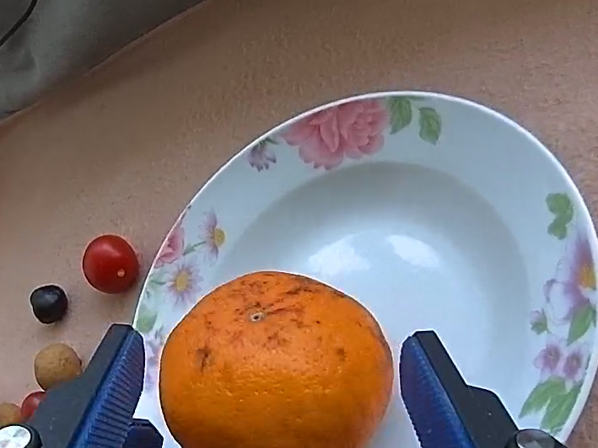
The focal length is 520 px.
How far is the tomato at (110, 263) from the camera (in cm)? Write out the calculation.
Actual size ~ 3.2 cm
Edge pixels: (110, 234), (110, 293)
Size in pixels = 293 - 234 = 59 px
Distance from the camera = focal length * actual size / size in pixels = 520 * 3.2 / 59 = 28.2 cm
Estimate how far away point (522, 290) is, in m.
0.150
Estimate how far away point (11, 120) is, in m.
0.469
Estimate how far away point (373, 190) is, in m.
0.209
